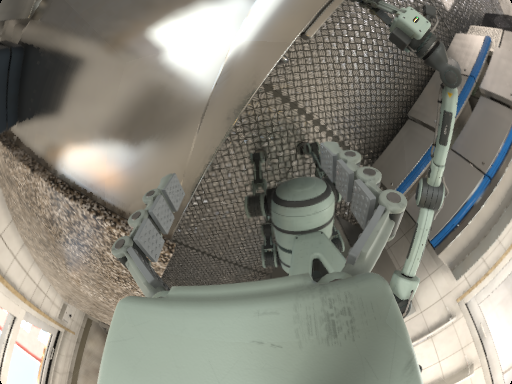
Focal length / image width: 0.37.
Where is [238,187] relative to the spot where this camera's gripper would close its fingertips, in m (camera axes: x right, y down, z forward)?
(-0.116, -0.013, 1.186)

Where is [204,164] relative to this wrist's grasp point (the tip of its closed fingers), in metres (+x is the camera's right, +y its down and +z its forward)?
(-0.073, -0.025, 0.139)

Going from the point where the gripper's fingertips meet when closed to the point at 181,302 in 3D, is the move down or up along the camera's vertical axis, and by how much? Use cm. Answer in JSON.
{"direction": "down", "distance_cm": 4.8}

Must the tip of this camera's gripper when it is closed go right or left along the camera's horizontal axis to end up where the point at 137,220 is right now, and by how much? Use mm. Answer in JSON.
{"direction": "left", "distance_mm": 66}

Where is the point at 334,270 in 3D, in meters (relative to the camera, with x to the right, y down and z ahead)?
(0.250, 0.250, 0.541)

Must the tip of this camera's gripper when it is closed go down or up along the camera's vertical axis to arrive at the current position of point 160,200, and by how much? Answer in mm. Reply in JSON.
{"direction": "down", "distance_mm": 24}

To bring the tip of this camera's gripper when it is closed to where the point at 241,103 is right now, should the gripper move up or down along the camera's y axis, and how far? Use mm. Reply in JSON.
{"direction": "up", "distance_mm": 100}

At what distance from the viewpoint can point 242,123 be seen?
107.6 cm

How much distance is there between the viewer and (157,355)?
0.029 metres

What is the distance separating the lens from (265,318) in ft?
0.118

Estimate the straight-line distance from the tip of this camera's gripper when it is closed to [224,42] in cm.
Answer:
17.7

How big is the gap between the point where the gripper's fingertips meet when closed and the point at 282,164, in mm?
1122

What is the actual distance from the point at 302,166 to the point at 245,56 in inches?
43.53

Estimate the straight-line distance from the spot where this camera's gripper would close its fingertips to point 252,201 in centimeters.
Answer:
59.0

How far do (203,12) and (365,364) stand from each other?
0.306 meters

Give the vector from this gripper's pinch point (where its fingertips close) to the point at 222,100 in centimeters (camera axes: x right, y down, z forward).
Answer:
(-3.8, -10.4, 8.5)

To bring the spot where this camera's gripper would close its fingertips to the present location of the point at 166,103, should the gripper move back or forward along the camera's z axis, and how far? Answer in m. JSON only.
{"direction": "forward", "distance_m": 0.080}

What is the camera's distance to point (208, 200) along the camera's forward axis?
139.0 cm

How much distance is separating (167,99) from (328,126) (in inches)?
42.54

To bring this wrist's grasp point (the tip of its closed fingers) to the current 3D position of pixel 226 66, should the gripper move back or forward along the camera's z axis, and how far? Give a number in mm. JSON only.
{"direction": "forward", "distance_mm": 58}
